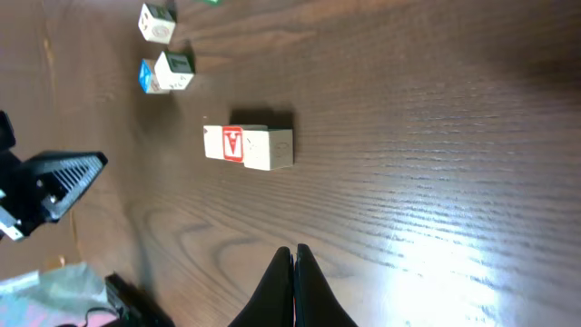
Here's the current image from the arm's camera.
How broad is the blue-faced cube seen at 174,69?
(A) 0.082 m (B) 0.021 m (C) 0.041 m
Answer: (C)
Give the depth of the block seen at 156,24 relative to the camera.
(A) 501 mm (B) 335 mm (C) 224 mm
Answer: (B)
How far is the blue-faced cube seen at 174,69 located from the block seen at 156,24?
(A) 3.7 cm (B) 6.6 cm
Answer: (B)
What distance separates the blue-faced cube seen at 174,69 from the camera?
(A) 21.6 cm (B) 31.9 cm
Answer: (B)
